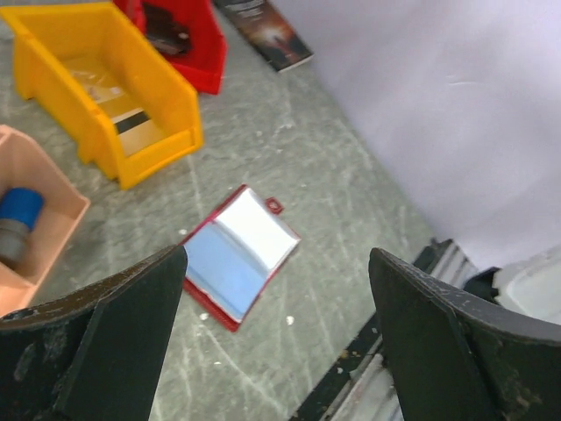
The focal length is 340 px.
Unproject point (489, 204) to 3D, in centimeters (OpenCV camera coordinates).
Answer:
(40.7, -1.5, 66.0)

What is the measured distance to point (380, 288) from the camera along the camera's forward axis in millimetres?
138

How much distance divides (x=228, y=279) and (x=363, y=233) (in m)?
0.28

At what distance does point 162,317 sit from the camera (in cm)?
12.6

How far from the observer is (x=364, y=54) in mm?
706

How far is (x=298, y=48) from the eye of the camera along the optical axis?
2.414 ft

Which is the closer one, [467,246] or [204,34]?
[204,34]

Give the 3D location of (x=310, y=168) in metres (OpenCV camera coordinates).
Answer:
(0.052, -0.073, 0.570)

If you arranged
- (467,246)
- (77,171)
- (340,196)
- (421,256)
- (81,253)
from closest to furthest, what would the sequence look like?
1. (81,253)
2. (77,171)
3. (340,196)
4. (421,256)
5. (467,246)

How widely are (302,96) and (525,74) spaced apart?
376 millimetres

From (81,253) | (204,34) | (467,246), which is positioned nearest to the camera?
(81,253)

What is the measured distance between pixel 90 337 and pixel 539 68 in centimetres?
70.6

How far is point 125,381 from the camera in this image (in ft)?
0.32

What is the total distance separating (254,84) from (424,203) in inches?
16.97

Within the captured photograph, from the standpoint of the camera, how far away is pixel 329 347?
0.41 m

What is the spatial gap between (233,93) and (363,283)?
359 mm

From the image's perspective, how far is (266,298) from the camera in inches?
15.68

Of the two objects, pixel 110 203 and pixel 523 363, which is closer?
pixel 523 363

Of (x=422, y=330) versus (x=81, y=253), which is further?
(x=81, y=253)

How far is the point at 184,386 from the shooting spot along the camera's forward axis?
30.4cm

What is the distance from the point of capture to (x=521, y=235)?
0.65m

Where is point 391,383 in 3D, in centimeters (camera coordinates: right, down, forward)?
(14.5, 22.1, 44.1)

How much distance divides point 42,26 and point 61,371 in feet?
1.26
